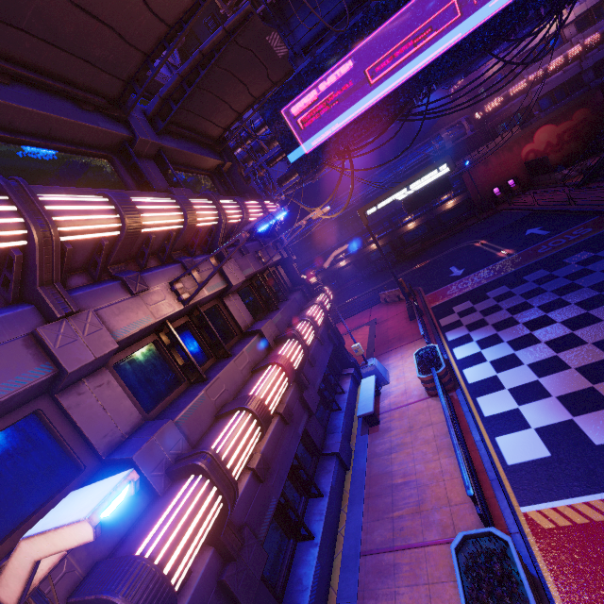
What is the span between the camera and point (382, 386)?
13.2 metres

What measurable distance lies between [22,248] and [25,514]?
11.3 feet

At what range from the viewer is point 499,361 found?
10.8 metres

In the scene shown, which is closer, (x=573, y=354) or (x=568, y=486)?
(x=568, y=486)

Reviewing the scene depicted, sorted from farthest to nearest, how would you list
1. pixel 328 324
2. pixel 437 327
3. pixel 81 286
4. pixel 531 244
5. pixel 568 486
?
pixel 531 244 > pixel 437 327 > pixel 328 324 > pixel 568 486 > pixel 81 286

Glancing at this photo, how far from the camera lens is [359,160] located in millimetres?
57844

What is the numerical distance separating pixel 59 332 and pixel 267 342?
17.7ft

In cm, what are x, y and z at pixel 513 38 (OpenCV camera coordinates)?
(1111, -1383, 1584)

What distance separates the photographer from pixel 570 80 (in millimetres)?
31250

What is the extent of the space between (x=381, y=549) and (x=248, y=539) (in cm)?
348

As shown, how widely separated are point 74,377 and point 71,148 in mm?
5575

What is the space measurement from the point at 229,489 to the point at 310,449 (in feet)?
18.0

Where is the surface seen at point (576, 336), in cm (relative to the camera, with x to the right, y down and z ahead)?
(903, 113, 995)

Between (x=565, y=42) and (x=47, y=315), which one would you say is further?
(x=565, y=42)

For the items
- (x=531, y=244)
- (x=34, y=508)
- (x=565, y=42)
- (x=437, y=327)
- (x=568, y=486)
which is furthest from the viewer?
(x=565, y=42)

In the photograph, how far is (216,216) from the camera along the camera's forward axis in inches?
334

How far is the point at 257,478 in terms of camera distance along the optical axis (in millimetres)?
6422

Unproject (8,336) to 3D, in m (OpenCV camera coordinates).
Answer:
(-3.82, 0.45, 3.93)

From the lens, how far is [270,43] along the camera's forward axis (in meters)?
9.13

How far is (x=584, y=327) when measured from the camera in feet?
33.2

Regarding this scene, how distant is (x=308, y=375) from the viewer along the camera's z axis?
10516mm

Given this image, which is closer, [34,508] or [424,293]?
[34,508]

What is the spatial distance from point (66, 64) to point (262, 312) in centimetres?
790
